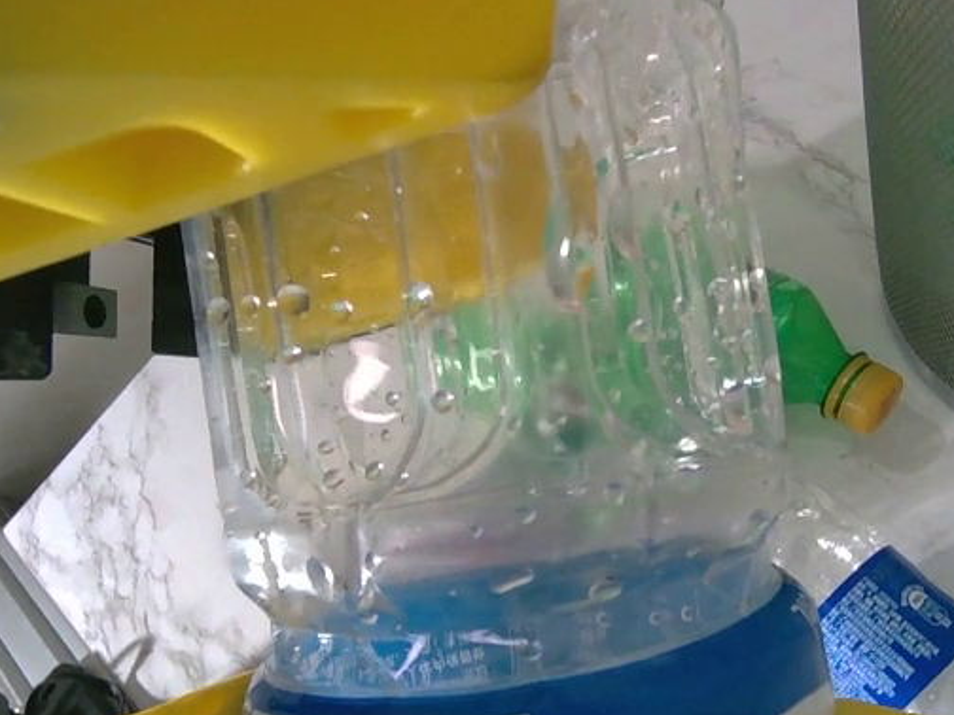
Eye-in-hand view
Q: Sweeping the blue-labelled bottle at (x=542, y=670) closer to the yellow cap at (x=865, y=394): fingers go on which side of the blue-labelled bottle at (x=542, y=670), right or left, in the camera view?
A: left
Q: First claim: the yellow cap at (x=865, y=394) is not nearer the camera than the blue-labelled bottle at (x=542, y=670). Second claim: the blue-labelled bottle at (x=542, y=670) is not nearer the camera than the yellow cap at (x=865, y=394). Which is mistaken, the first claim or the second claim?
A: the second claim
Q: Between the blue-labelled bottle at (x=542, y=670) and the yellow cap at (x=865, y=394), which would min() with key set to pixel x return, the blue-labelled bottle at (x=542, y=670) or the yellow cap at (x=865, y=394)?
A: the blue-labelled bottle
